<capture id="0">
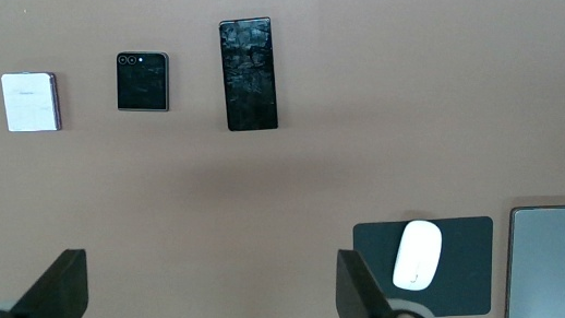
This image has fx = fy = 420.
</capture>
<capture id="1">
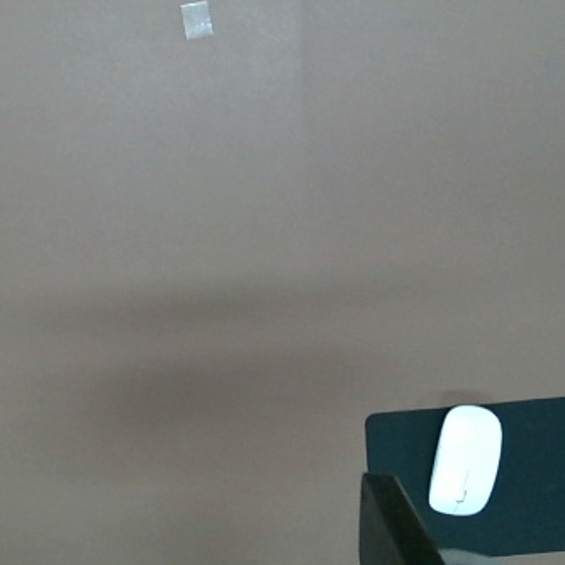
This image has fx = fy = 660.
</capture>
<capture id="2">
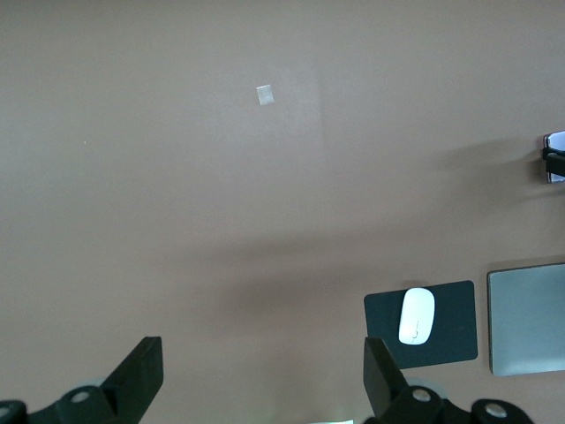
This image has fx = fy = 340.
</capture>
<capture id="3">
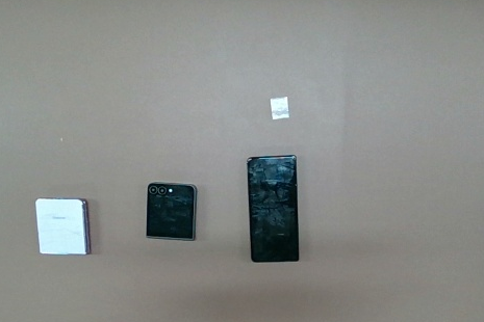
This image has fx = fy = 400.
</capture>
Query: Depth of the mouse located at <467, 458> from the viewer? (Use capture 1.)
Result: 624 mm from the camera.
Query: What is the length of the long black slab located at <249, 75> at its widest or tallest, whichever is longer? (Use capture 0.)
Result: It's about 156 mm long.
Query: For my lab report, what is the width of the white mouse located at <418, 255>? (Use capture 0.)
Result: That'd be about 61 mm.
